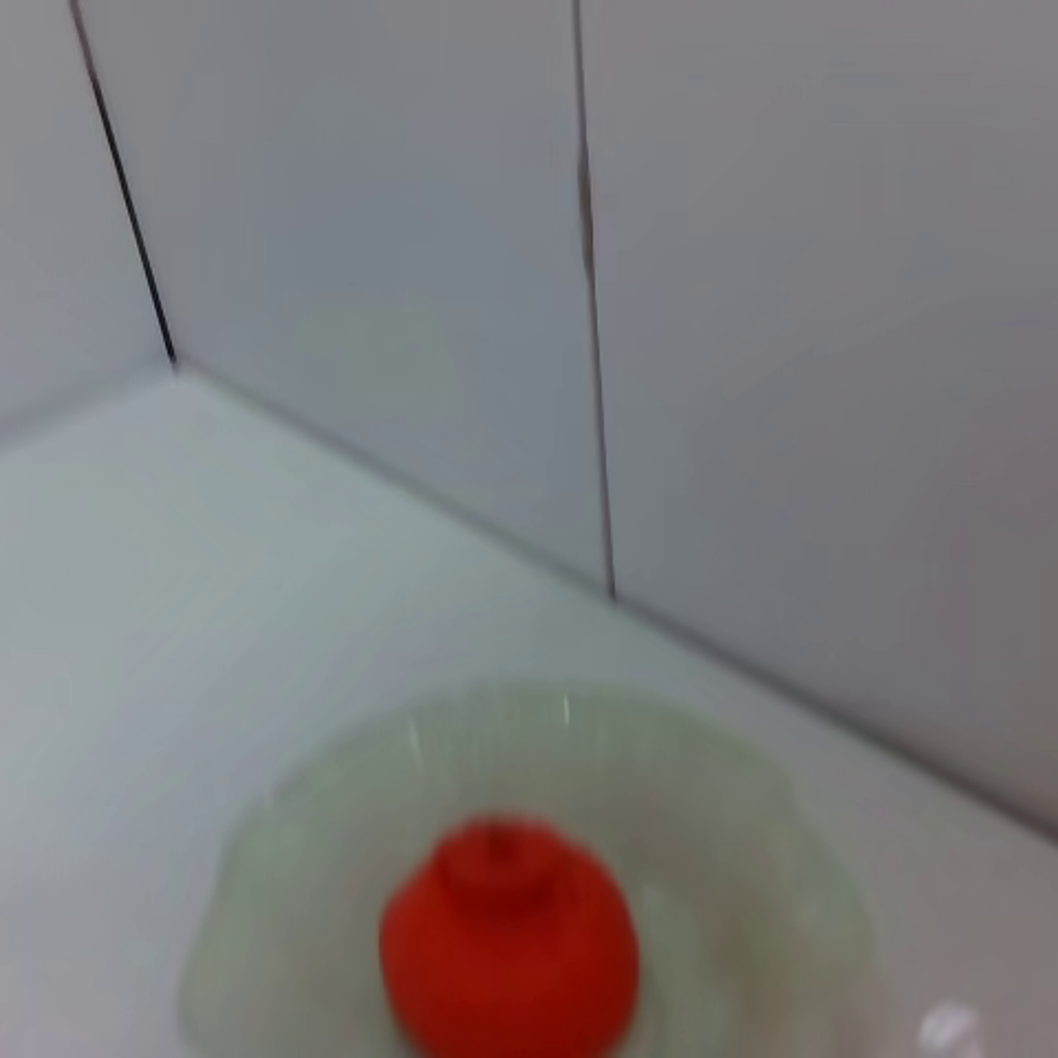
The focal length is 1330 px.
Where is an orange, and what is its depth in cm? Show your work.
Pixel: (505, 937)
Edge pixels: (380, 937), (635, 937)
Apparent size = 635 - 380 = 255 px
Actual size: about 8.5 cm
Distance = focal length * actual size / apparent size = 1330 * 8.5 / 255 = 44.3 cm
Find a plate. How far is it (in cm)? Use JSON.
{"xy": [296, 836], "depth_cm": 48.6}
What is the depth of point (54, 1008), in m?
0.497
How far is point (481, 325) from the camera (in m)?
0.616
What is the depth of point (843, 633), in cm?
53.3
